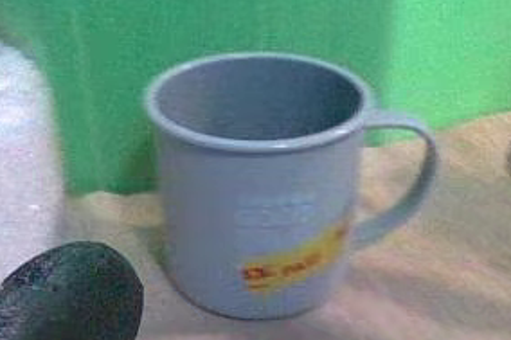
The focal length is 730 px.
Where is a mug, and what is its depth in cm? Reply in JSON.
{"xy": [254, 189], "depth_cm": 25.2}
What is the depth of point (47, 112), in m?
0.255
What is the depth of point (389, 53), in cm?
37.6
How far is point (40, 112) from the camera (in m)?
0.249
